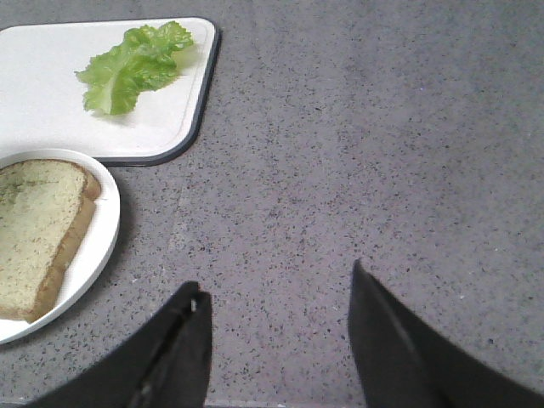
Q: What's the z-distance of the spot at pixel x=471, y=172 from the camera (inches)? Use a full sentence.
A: The spot at pixel x=471, y=172 is at a depth of 14.1 inches.
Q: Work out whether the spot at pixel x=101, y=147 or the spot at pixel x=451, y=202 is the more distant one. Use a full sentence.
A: Comparing the spot at pixel x=451, y=202 and the spot at pixel x=101, y=147, the more distant object is the spot at pixel x=101, y=147.
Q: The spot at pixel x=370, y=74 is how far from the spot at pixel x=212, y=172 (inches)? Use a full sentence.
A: The segment joining the spot at pixel x=212, y=172 and the spot at pixel x=370, y=74 has a length of 8.0 inches.
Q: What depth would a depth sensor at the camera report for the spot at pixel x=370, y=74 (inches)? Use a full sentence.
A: The camera depth at the spot at pixel x=370, y=74 is 17.7 inches.
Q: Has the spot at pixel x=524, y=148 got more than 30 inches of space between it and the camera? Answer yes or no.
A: No.
